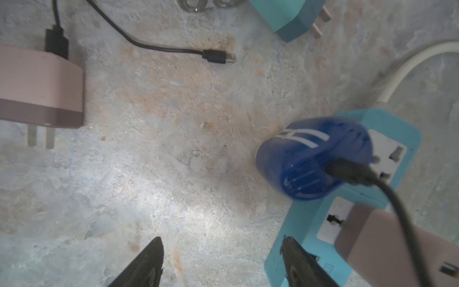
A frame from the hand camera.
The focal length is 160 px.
Would you say the end effector should go up or down, in its camera view, to point directly at the glossy blue oval electric shaver near (305,159)?
Up.

Does aligning the hand with the dusty-pink square adapter near (377,248) involve moving right?
Yes.

The teal plastic power strip near (303,218), relative to the gripper: left side or right side?
Right.

Left or right: where is the glossy blue oval electric shaver near (305,159) relative to the jaws?
Right.

If the gripper were to line up with the black charging plug near (347,171), would it shift left or right?
Right.

To line the tool tip up with the black charging plug near (347,171), do you move up or down in the image?
Up.

In the direction the fingers point, how far is the teal plastic power strip near (303,218) ahead of the jaws? No need to be exact.
32 millimeters.

Along the approach axis only, how far from the fingertips to the glossy blue oval electric shaver near (305,159)? No need to be exact.
8 millimeters.

